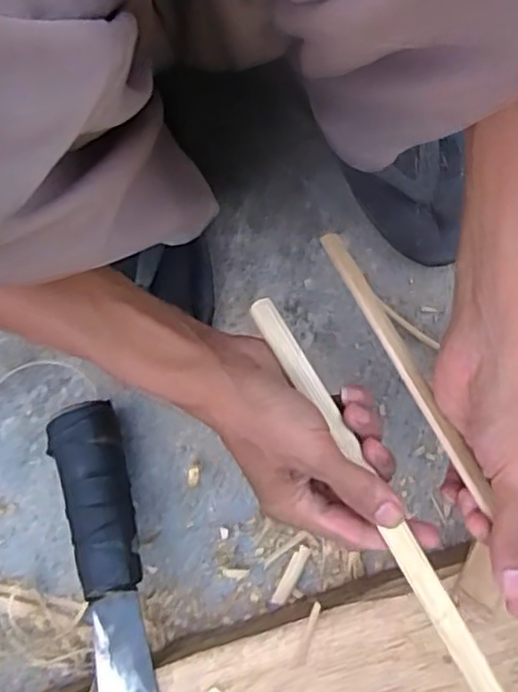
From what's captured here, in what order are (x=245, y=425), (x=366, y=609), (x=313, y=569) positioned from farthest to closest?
(x=313, y=569), (x=366, y=609), (x=245, y=425)

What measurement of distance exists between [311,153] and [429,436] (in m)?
0.249

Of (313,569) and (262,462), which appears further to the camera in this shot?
(313,569)

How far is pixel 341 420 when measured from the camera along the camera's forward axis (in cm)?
38.4

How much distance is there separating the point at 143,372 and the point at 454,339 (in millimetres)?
163

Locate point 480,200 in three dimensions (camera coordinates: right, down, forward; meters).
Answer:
(0.114, -0.075, 0.309)

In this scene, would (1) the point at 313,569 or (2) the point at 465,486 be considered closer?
(2) the point at 465,486

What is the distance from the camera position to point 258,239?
0.529 meters

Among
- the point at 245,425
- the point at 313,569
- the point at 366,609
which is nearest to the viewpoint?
the point at 245,425

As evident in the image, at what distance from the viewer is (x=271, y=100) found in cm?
52.4

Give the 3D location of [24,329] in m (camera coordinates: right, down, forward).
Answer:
(-0.113, -0.012, 0.345)

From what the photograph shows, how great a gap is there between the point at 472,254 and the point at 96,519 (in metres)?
0.310

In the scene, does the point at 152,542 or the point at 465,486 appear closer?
the point at 465,486

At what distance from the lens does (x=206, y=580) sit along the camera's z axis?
1.659ft

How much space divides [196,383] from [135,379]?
0.101 feet

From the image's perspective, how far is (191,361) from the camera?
357mm

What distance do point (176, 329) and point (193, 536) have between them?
0.678ft

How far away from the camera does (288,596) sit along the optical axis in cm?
48.8

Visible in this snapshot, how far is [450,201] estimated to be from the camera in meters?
0.474

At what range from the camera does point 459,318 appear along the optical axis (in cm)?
32.6

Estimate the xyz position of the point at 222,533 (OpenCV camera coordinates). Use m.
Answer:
(-0.022, 0.131, 0.506)

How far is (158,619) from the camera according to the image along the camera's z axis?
1.662 ft

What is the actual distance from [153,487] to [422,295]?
0.250m
